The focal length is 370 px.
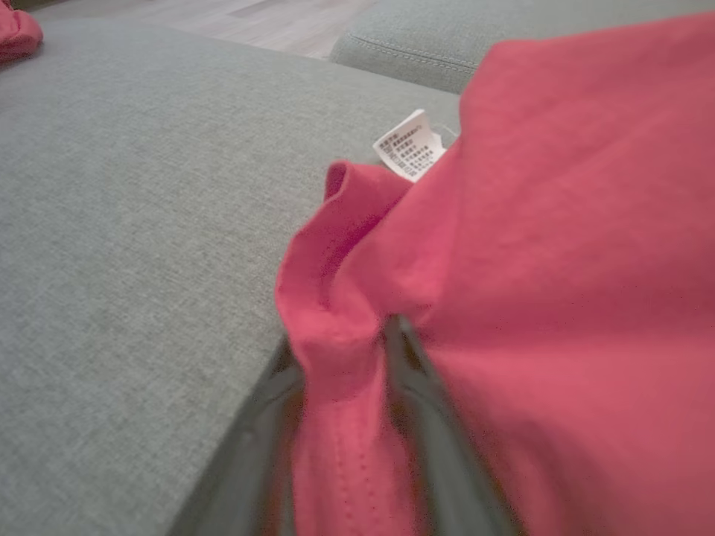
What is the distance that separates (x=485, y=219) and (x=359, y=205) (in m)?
0.034

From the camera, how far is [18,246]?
0.114m

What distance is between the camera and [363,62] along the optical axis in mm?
410

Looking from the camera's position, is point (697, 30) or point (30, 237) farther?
point (30, 237)

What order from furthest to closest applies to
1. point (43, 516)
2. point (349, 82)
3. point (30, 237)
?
1. point (349, 82)
2. point (30, 237)
3. point (43, 516)

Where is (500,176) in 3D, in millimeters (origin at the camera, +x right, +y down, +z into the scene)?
(38, -24, 101)

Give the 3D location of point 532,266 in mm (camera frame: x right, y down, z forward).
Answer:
(42, 0, 90)

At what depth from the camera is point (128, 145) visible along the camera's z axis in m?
0.156

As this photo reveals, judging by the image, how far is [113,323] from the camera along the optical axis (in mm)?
96

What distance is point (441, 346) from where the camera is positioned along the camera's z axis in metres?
0.095

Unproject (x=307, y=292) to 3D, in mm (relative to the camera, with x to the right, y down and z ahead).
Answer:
(-14, 7, 101)

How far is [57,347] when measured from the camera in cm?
9.0

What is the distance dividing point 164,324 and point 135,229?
4.3 centimetres

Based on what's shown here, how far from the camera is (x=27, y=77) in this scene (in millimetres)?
210

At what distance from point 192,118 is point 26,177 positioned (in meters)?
0.072

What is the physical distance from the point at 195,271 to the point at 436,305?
7.1 centimetres

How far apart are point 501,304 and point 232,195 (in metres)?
0.099

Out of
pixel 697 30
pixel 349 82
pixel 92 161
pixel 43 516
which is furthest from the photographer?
pixel 349 82

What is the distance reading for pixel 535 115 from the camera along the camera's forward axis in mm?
103

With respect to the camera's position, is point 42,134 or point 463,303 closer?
point 463,303

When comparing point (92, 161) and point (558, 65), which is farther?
point (92, 161)

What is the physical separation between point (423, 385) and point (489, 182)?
5.8 cm

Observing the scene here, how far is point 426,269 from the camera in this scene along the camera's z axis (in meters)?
0.104
